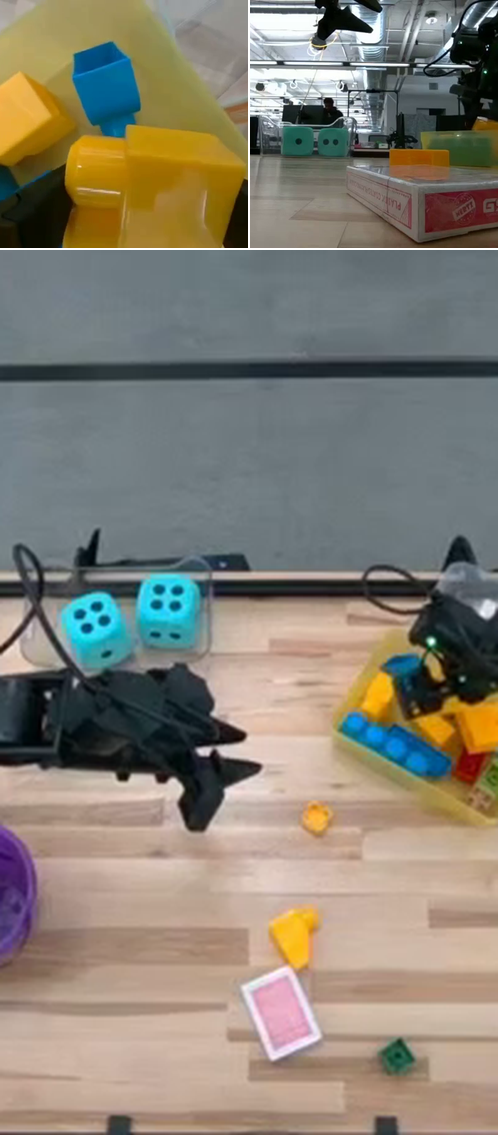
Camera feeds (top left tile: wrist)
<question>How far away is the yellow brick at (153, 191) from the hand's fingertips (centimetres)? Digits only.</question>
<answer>3</answer>
